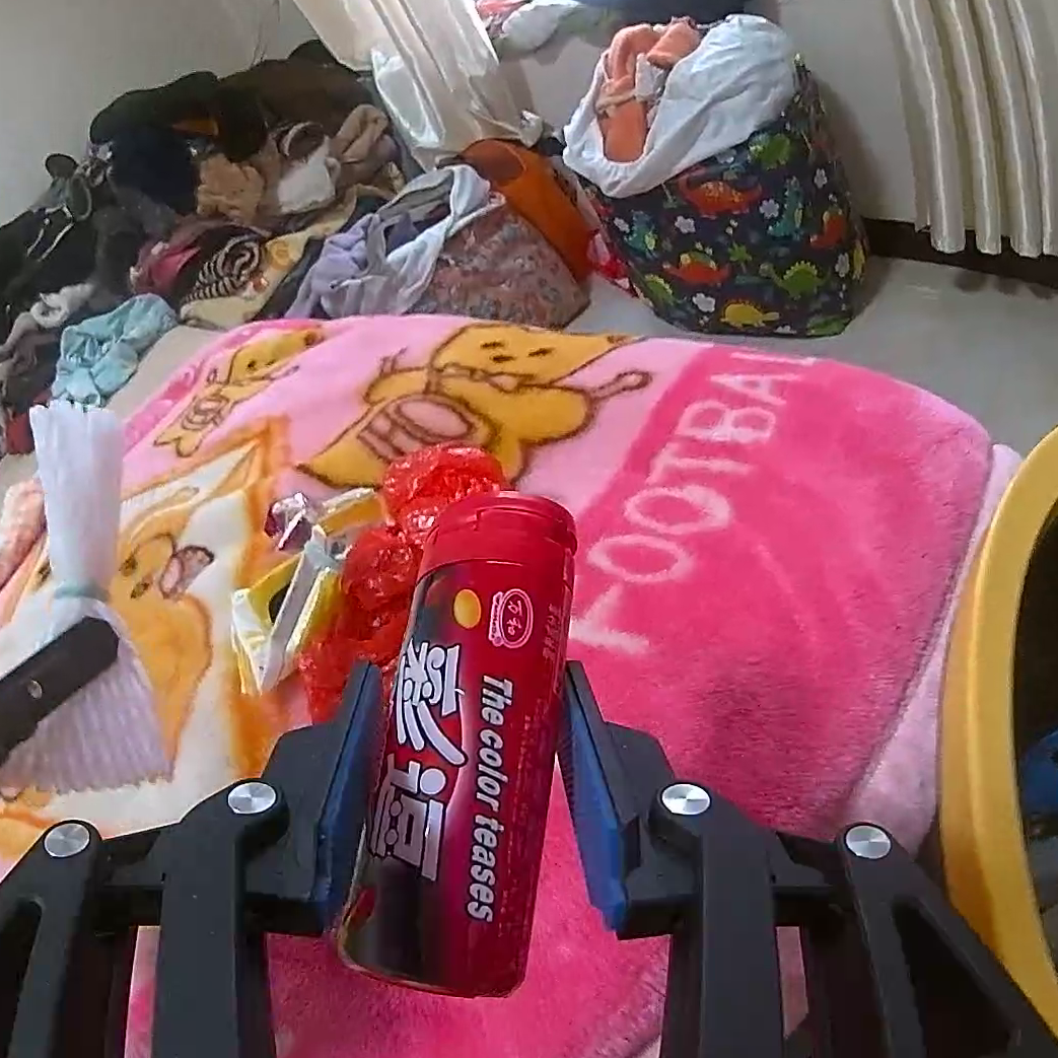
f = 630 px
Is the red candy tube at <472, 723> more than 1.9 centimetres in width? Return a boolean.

true

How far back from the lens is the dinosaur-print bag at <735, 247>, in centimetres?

about 94.7 centimetres

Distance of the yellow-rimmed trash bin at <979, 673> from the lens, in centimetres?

about 11.7 centimetres

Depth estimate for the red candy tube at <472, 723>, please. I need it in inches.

about 3.8 inches

